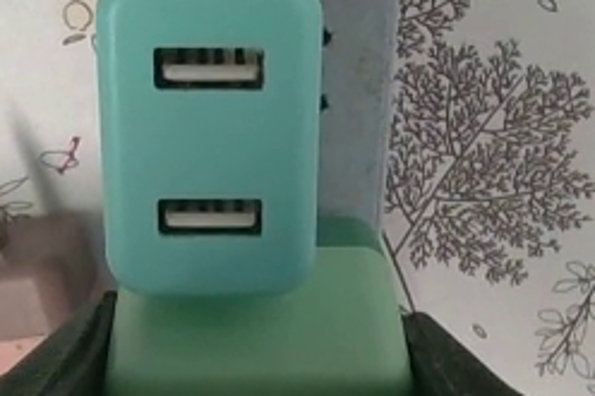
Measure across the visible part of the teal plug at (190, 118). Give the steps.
Physical size ≈ 2.6 cm
Edge pixels: (101, 118), (317, 118)
Apparent size = 317 - 101 = 216 px
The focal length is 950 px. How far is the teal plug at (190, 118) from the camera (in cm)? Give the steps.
Distance = focal length × physical size / apparent size = 950 × 2.6 / 216 = 11.4 cm
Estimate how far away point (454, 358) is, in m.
0.118
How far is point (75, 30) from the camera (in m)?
0.182
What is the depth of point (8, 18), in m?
0.181
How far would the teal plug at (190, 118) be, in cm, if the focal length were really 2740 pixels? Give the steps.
Distance = focal length × physical size / apparent size = 2740 × 2.6 / 216 = 33.0 cm
